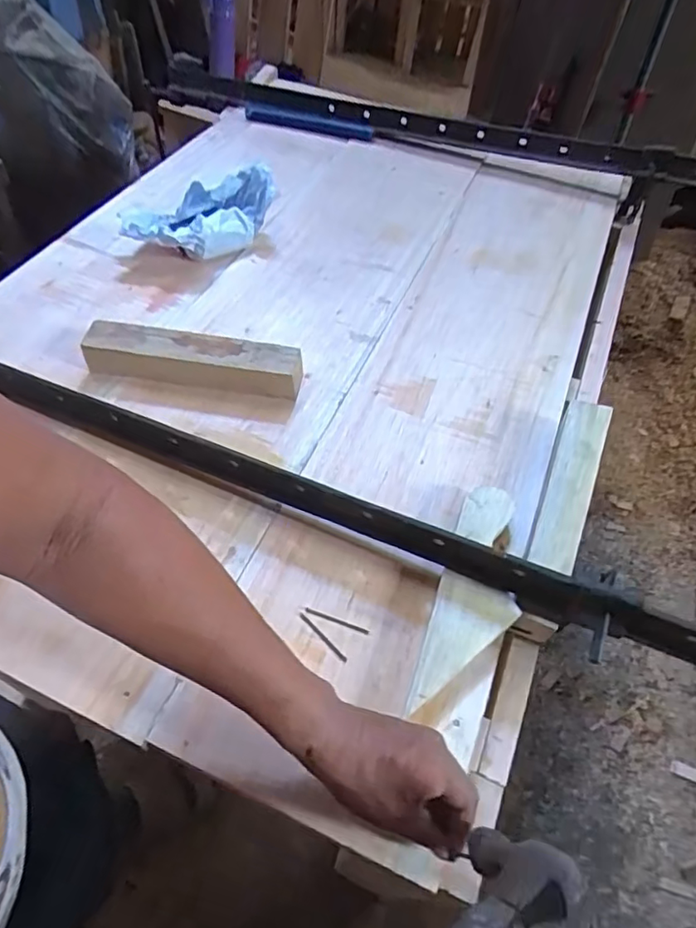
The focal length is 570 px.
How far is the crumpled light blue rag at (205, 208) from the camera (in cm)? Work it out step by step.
Endpoints: (120, 231), (275, 190)
True size ≈ 25.2 cm
Size in the image = √((275 − 120)² + (231 − 190)²) = 160 px
Distance from the camera = focal length × true size / size in the image = 570 × 25.2 / 160 = 89.8 cm
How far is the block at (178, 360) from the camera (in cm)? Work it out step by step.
Endpoints: (81, 344), (303, 375)
True size ≈ 27.9 cm
Size in the image = √((303 − 81)² + (375 − 344)²) = 224 px
Distance from the camera = focal length × true size / size in the image = 570 × 27.9 / 224 = 71.0 cm
